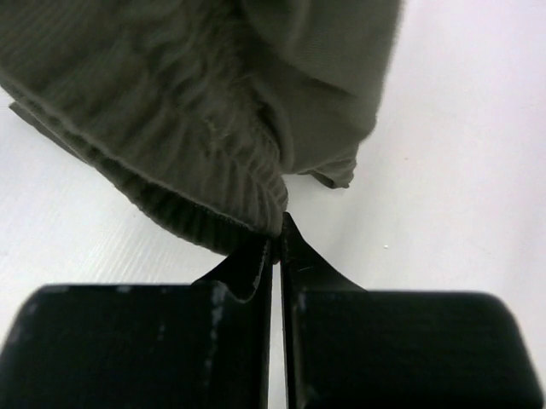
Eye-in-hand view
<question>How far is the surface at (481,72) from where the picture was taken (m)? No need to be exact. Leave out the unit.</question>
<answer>0.34</answer>
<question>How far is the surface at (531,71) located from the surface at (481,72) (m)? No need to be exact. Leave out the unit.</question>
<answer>0.06</answer>
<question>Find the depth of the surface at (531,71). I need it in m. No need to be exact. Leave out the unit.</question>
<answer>0.35</answer>
